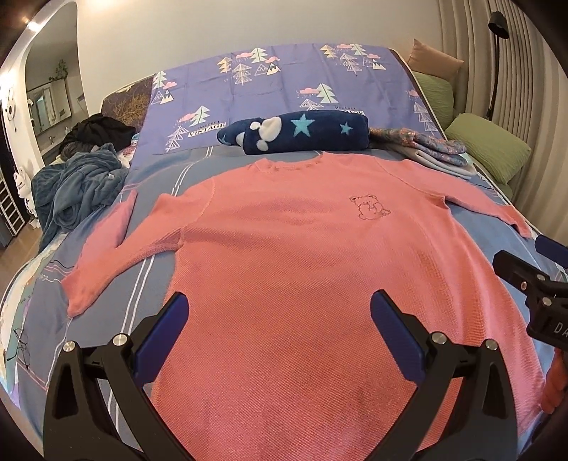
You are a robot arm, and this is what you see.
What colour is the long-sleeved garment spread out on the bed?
Coral or salmon pink
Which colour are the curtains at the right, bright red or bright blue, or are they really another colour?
Beige
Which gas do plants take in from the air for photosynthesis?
Plants take in carbon dioxide for photosynthesis.
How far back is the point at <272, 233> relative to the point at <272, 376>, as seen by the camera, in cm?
About 11.5 cm.
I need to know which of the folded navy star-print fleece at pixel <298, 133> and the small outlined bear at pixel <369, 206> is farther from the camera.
The folded navy star-print fleece.
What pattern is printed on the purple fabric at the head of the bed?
It is printed with small trees and triangular, mountain-like shapes.
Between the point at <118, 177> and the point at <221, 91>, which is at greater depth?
The point at <221, 91>.
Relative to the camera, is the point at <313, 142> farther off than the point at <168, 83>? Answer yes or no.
No.
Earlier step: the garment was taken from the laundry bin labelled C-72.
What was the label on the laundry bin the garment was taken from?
The laundry bin was labelled C-72.
